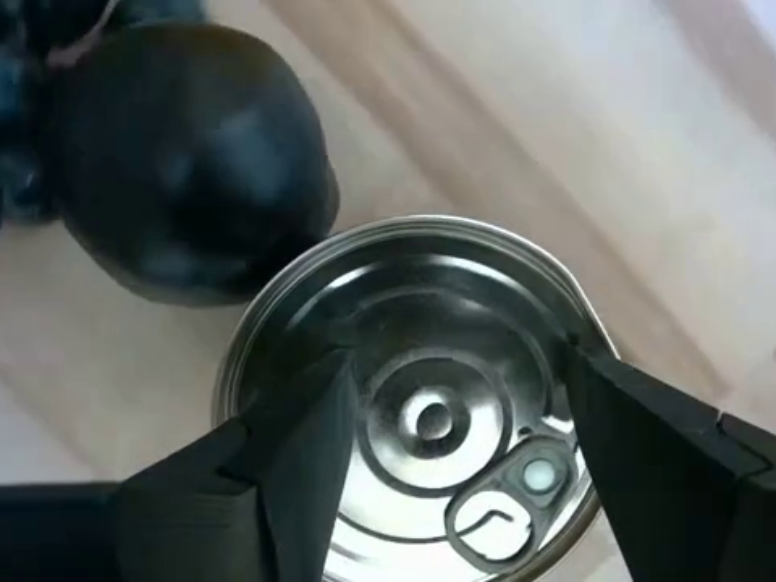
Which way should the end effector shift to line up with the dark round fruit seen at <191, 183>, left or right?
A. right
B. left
B
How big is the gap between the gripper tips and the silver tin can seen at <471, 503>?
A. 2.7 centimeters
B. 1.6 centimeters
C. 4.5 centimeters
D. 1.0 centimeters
A
